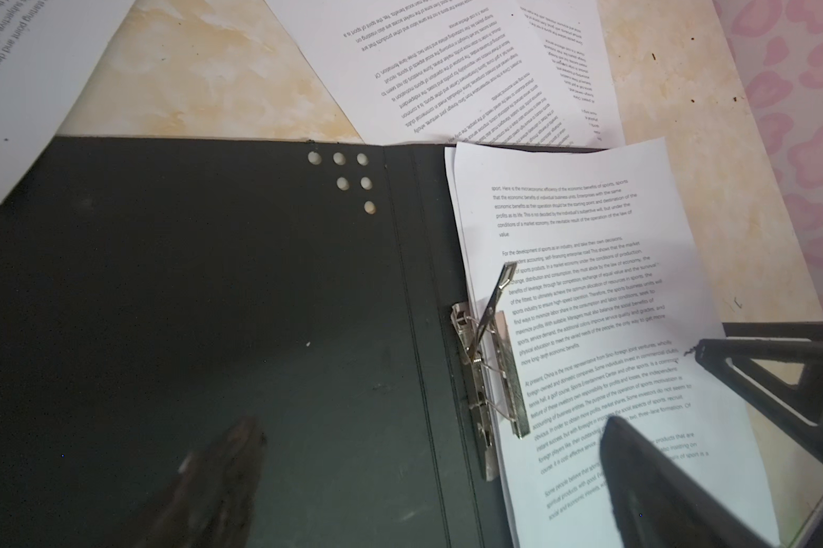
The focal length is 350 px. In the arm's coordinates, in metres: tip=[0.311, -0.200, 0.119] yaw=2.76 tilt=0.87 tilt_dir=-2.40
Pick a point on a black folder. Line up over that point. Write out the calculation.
Black folder: at (179, 288)
Where the gripper would land: (331, 395)
Offset right in the picture ≈ -0.074 m
Offset up in the picture ≈ 0.048 m
Picture right, in the arm's axes = (cos(yaw), sin(yaw)) = (cos(2.76), sin(2.76)) = (-0.928, 0.372)
Picture up, in the arm's axes = (-sin(yaw), cos(yaw)) = (-0.372, -0.928)
Move = offset right × picture right + offset up × picture up = -0.074 × (-0.928, 0.372) + 0.048 × (-0.372, -0.928) = (0.051, -0.072) m
Goal = tip + move = (0.311, -0.200) + (0.051, -0.072) = (0.362, -0.272) m
Distance to move = √(0.051² + (-0.072)²) = 0.088 m
Already lined up (within 0.02 m)? 0.088 ≥ 0.02, so no
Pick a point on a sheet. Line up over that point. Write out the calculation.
Sheet: at (390, 0)
Where the gripper would land: (331, 395)
Offset right in the picture ≈ 0.025 m
Offset up in the picture ≈ 0.256 m
Picture right, in the arm's axes = (cos(yaw), sin(yaw)) = (cos(2.76), sin(2.76)) = (-0.928, 0.372)
Picture up, in the arm's axes = (-sin(yaw), cos(yaw)) = (-0.372, -0.928)
Move = offset right × picture right + offset up × picture up = 0.025 × (-0.928, 0.372) + 0.256 × (-0.372, -0.928) = (-0.118, -0.228) m
Goal = tip + move = (0.311, -0.200) + (-0.118, -0.228) = (0.193, -0.428) m
Distance to move = √((-0.118)² + (-0.228)²) = 0.257 m
Already lined up (within 0.02 m)? 0.257 ≥ 0.02, so no
